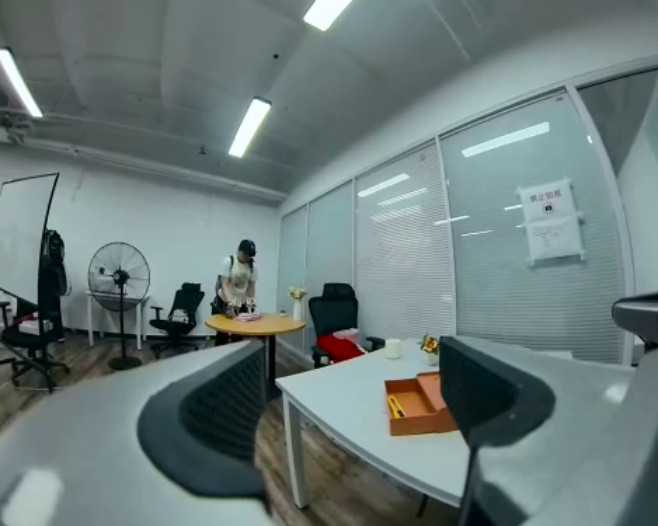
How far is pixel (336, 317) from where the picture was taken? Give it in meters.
about 1.93 metres
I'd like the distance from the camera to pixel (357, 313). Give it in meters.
about 2.03 metres
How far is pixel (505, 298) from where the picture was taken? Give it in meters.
about 1.04 metres
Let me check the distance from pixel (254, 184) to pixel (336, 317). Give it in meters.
about 3.01 metres
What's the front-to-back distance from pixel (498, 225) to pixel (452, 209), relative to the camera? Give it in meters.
about 0.26 metres
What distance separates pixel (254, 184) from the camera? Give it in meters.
about 3.71 metres
